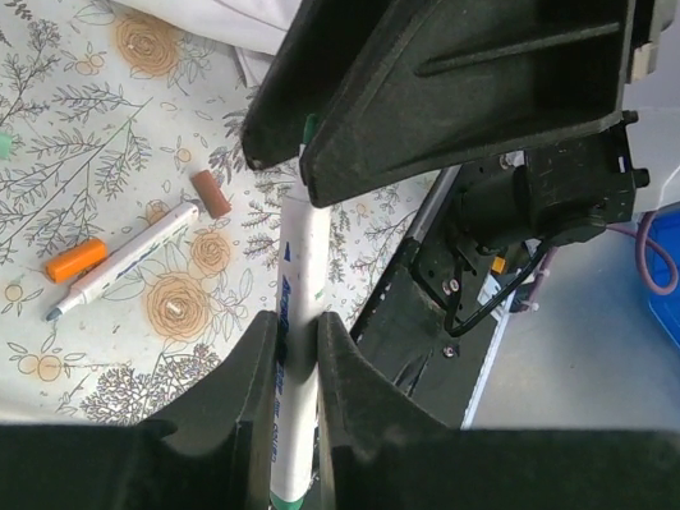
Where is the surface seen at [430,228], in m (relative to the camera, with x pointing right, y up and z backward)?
(0.076, 0.023, -0.476)

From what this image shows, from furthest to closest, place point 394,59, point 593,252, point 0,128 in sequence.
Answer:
point 593,252 → point 0,128 → point 394,59

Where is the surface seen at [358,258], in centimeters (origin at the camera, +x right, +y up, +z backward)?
(1.3, -0.3, -42.1)

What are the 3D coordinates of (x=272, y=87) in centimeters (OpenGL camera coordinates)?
(-1.8, 4.4, -14.2)

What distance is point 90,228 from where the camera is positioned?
29.7 cm

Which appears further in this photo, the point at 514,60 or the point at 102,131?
the point at 102,131

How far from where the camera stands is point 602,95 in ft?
0.454

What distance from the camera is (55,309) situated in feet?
0.887

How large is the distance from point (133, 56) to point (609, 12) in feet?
0.965

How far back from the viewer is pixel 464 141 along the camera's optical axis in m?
0.134

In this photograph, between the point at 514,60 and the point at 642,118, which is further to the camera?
the point at 642,118

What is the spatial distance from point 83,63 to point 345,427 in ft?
1.049

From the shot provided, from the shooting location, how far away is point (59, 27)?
12.31 inches

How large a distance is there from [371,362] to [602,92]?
29.4 centimetres

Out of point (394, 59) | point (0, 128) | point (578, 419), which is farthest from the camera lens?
point (578, 419)

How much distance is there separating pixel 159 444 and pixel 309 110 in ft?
0.420

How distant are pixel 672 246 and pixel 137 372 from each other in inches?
26.98

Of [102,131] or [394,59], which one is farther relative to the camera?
[102,131]

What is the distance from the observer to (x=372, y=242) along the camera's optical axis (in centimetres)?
43.5

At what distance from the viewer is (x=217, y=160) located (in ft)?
1.184

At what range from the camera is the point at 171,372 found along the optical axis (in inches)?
12.13

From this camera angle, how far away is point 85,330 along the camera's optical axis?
28.3 cm

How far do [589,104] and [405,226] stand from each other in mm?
322
